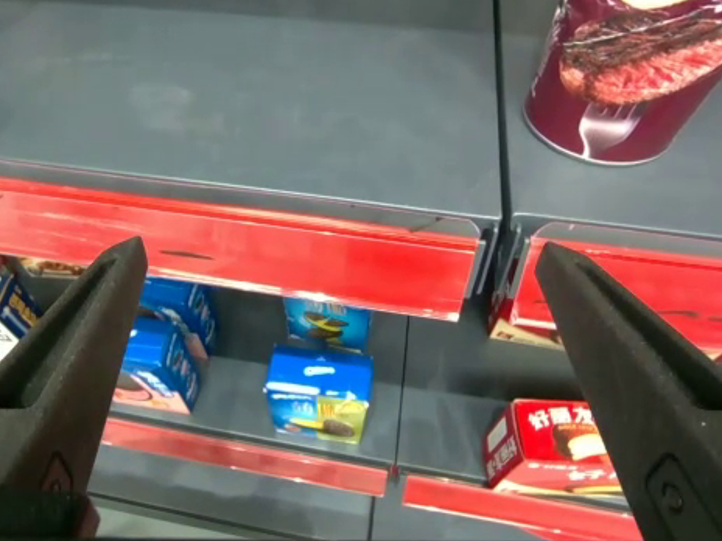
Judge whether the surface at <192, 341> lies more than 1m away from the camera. No.
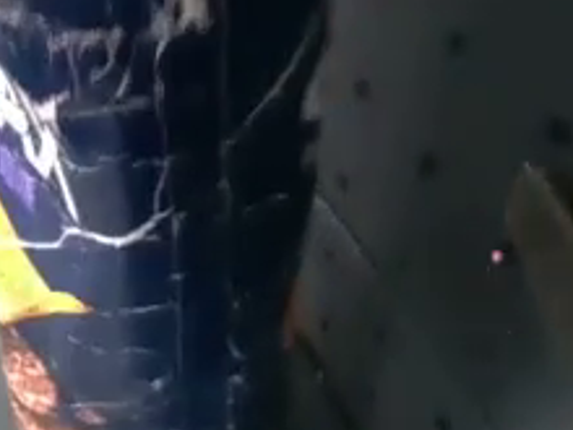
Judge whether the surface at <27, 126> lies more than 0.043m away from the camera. Yes.
